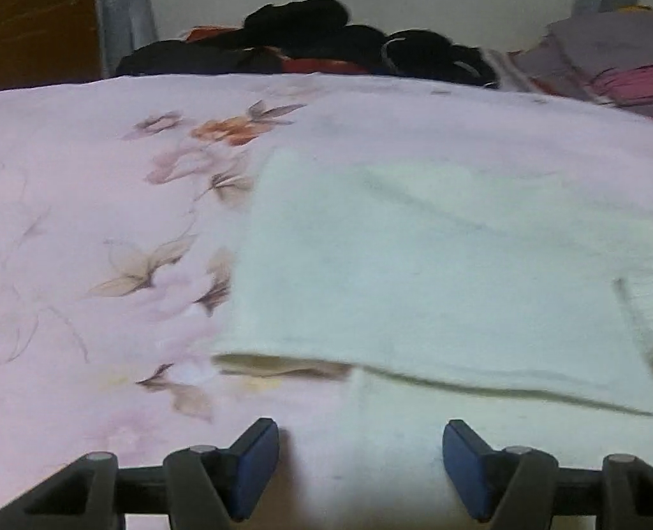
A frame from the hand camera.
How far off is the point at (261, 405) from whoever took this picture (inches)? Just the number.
6.8

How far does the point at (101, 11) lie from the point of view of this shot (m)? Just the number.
1.530

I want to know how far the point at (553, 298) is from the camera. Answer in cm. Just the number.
20.9

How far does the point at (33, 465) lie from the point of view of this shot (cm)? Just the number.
14.8

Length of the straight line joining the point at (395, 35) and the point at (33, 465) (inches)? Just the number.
48.5

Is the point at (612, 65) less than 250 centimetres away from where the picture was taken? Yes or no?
yes

